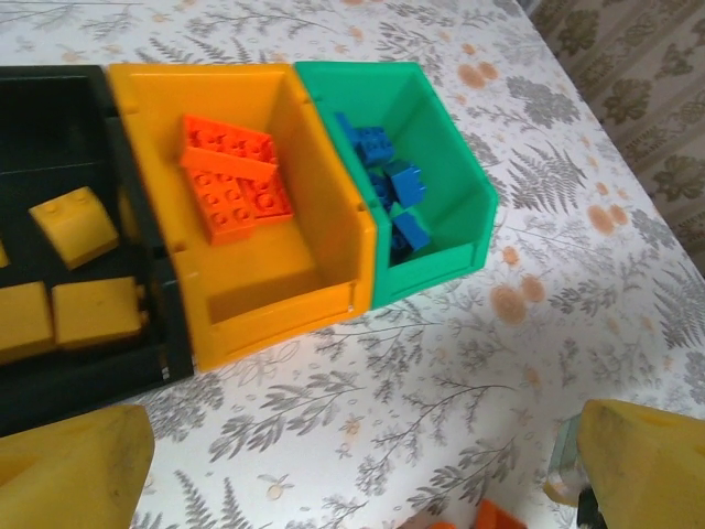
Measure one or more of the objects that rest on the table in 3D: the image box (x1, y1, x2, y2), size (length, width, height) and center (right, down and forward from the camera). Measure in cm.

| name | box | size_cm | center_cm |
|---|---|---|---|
| orange plastic bin | [109, 64, 376, 370] | [17.3, 11.8, 8.0] | [-7.1, -3.3, 28.5] |

